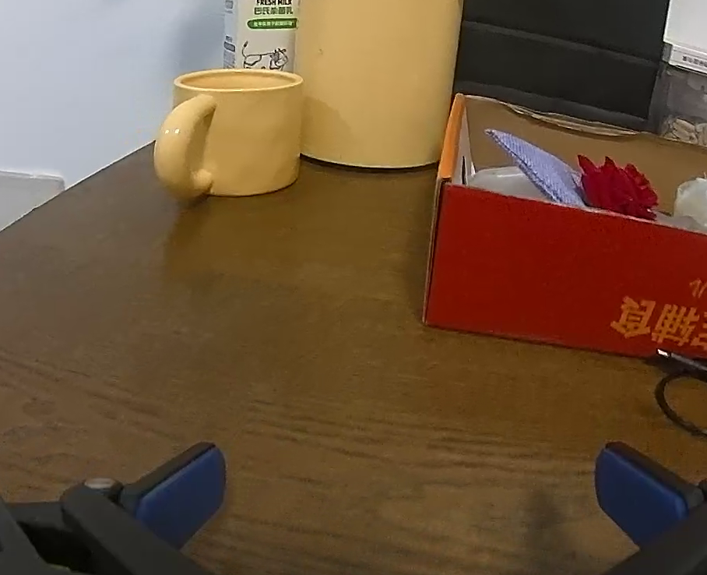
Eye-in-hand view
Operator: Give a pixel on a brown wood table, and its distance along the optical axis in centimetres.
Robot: (181, 345), 24.8 cm
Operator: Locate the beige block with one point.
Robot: not in view
